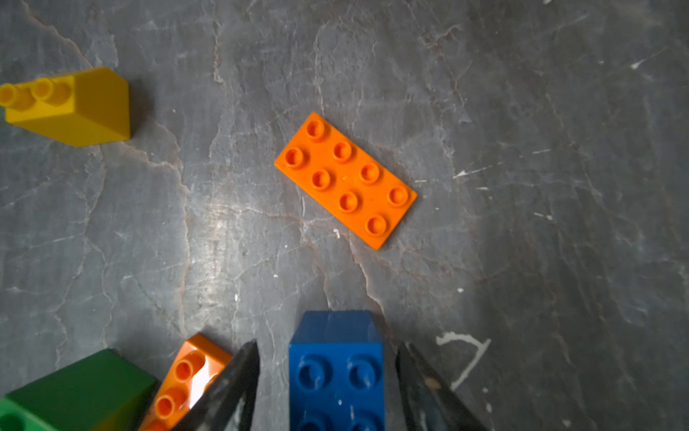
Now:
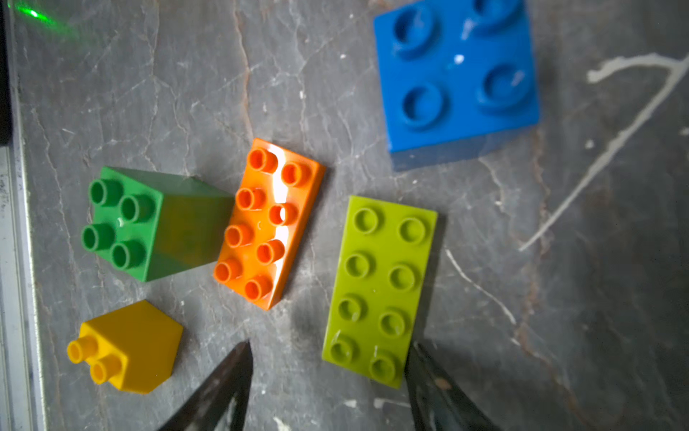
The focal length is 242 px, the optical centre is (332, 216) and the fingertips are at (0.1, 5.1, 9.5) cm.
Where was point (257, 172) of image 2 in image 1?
[180, 383]
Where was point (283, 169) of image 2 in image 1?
[207, 383]
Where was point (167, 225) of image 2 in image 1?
out of view
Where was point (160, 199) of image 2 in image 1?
out of view
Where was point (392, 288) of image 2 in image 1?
out of view
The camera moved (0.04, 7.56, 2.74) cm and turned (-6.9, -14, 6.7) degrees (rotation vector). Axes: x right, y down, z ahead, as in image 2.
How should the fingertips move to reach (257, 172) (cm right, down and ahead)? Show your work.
Same point in image 1: (180, 383)
Lens distortion: small, but non-square pixels can throw off triangulation
Depth by eye ≈ 10.4 cm
Right of the camera ≈ -3.2 cm
Down from the camera ≈ -1.7 cm
From the fingertips = (right, down, depth) − fingertips = (-3.2, -1.7, 10.4) − (0.1, 5.1, 9.5) = (-3.3, -6.8, 0.9) cm
Between the fingers? no
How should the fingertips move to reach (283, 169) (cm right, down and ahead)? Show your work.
Same point in image 1: (207, 383)
Lens distortion: small, but non-square pixels can throw off triangulation
Depth by eye ≈ 9.5 cm
Right of the camera = (x − centre x) × depth ÷ focal length = (283 − 332) × 9.5 ÷ 242 = -1.9 cm
Down from the camera = (y − centre y) × depth ÷ focal length = (169 − 216) × 9.5 ÷ 242 = -1.8 cm
From the fingertips = (right, down, depth) − fingertips = (-1.9, -1.8, 9.5) − (0.1, 5.1, 9.5) = (-2.0, -6.9, 0.0) cm
Between the fingers? no
